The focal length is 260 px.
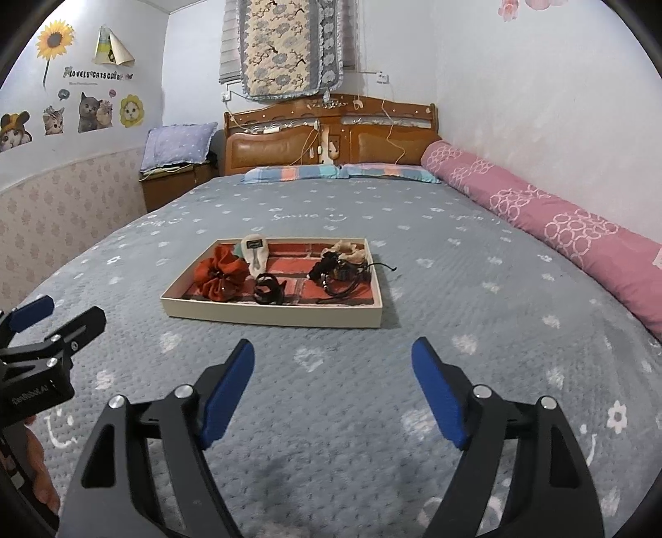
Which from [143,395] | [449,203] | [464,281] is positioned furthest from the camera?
[449,203]

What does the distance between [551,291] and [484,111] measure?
4.397 feet

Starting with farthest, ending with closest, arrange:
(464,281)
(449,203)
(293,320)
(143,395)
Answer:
(449,203) → (464,281) → (293,320) → (143,395)

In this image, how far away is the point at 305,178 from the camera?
1.510 meters

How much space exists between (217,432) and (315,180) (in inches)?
60.09

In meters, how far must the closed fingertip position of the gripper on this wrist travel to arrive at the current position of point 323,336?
0.198

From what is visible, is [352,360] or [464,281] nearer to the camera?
[352,360]

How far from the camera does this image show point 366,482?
151 mm

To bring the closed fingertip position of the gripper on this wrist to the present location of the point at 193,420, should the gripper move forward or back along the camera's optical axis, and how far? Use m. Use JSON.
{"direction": "back", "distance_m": 0.068}

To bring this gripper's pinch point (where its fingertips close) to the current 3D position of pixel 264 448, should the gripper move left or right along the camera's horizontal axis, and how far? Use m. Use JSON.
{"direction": "left", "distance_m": 0.061}

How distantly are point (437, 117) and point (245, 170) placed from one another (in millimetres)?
1666

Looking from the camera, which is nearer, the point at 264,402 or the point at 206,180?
the point at 264,402

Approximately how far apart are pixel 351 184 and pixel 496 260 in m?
0.977

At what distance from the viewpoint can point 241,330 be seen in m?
0.328

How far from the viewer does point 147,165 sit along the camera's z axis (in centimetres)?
158.5

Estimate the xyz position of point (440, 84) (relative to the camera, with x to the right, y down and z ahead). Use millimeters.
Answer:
(914, -1572, 1568)

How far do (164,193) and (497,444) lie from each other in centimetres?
227.3

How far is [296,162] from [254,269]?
1.602m

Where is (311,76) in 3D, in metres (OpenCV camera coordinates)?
(-0.163, -1.547, 1.585)

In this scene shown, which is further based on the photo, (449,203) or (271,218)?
(449,203)

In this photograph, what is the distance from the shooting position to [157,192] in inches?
66.27

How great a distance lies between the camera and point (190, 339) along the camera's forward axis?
304 millimetres

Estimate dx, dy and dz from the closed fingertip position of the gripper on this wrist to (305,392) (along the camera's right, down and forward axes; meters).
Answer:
(-0.029, 0.089, 0.115)

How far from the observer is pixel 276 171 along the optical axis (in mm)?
1529

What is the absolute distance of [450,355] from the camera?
0.905 ft

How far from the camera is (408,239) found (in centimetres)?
60.5

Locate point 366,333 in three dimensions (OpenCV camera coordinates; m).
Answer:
(0.045, 0.080, 0.326)
